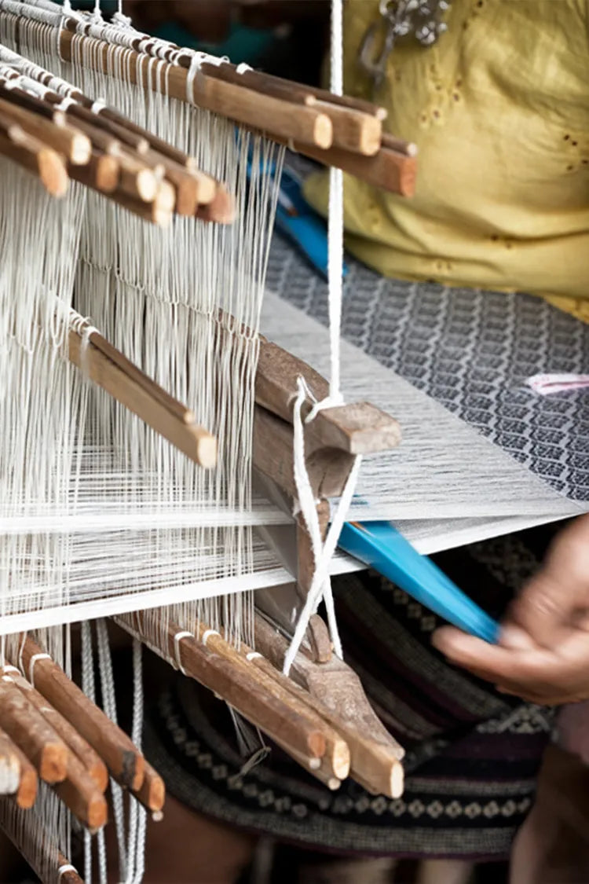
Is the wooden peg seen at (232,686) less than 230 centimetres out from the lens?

Yes

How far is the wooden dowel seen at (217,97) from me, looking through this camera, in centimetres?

95.6 centimetres.

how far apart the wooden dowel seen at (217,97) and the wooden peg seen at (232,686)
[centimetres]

About 35.2 centimetres, straight-line.

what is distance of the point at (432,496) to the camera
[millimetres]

About 1111 millimetres.

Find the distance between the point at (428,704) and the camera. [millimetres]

Around 1394 millimetres.

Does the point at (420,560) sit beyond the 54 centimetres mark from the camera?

Yes

